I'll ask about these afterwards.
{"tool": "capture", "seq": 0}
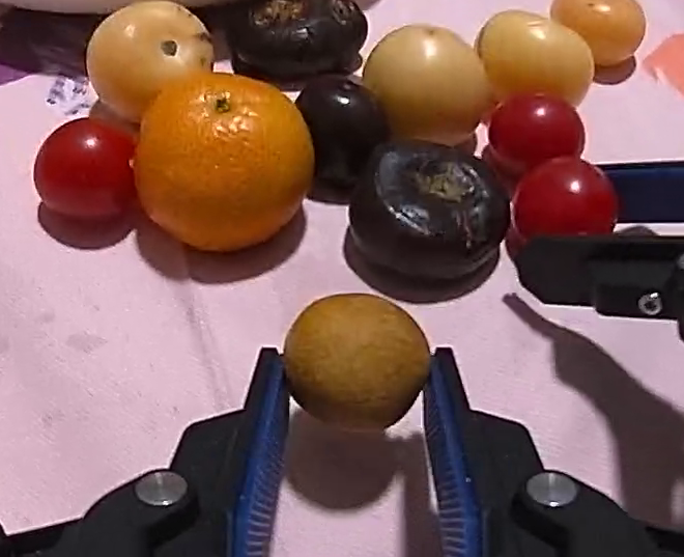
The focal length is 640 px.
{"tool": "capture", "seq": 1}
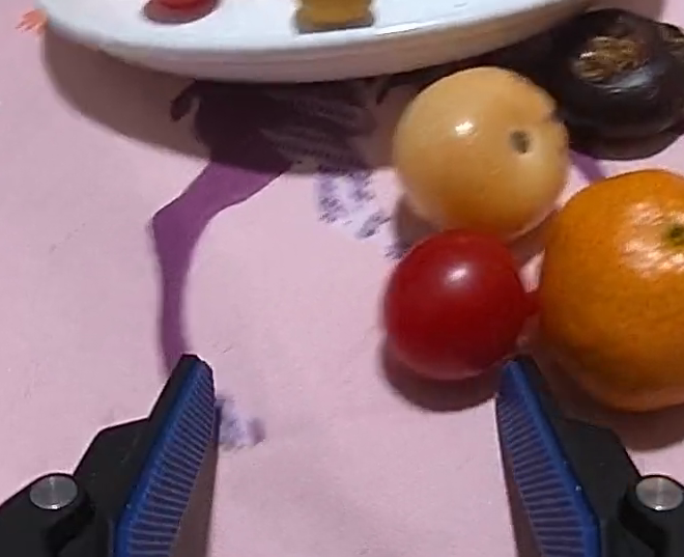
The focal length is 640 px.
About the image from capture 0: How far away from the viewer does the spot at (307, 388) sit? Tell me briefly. The camera is 11.2 centimeters from the spot at (307, 388).
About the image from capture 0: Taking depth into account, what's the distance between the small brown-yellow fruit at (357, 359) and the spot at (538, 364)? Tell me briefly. Just about 6.7 centimeters.
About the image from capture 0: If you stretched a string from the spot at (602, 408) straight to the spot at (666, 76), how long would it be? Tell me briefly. Roughly 17.6 centimeters.
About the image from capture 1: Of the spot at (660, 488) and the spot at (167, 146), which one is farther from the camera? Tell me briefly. Farther: the spot at (167, 146)
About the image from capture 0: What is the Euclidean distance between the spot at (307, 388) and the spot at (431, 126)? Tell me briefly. Roughly 10.3 centimeters.
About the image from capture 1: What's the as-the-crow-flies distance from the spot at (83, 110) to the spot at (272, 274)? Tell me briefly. Looks like 10.1 centimeters.
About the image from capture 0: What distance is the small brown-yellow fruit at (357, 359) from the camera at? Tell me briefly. Depth: 10.9 centimeters.
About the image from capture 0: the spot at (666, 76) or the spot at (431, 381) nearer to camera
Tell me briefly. The spot at (431, 381) is nearer.
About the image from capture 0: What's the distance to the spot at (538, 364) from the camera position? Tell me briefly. Around 15.6 centimeters.
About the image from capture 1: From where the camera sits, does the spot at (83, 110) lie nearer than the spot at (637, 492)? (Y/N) N.
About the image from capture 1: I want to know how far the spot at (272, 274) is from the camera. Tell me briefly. It's 15.3 centimeters away.
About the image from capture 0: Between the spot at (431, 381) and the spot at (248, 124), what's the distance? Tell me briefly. It's about 7.5 centimeters.
